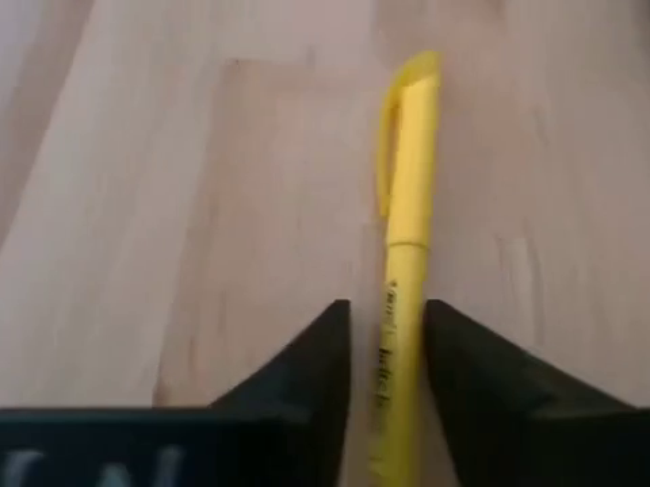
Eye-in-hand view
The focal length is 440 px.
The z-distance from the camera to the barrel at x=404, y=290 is 8.9 cm.
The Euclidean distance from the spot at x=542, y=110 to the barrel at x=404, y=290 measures 6.7 cm.
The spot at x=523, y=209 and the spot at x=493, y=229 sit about 1.0 cm from each other.
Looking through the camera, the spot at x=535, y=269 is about 9.7 cm away.
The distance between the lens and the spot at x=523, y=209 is 10.1 cm.
